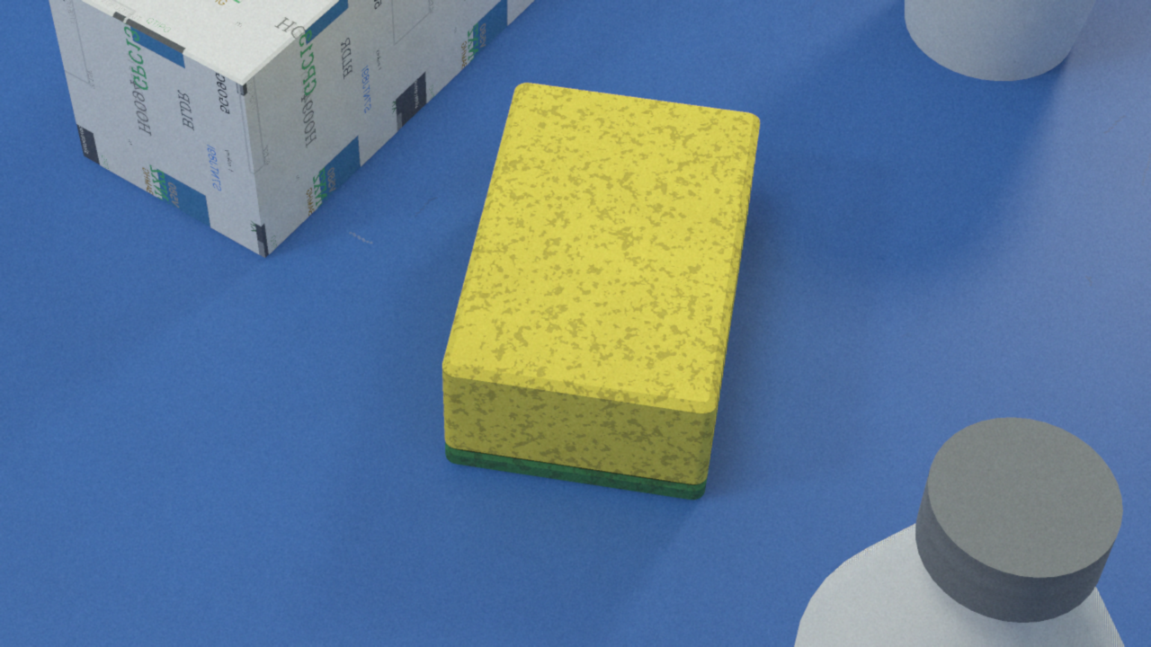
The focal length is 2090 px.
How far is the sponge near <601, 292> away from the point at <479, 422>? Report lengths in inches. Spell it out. two inches
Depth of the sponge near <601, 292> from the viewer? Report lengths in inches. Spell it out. twenty-one inches
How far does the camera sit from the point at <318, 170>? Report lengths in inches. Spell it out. twenty-three inches
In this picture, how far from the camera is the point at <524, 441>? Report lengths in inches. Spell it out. twenty-one inches
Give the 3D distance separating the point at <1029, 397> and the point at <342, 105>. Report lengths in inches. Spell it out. eight inches
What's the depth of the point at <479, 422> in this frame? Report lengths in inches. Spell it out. twenty-one inches
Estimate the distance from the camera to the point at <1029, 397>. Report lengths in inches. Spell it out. twenty-two inches
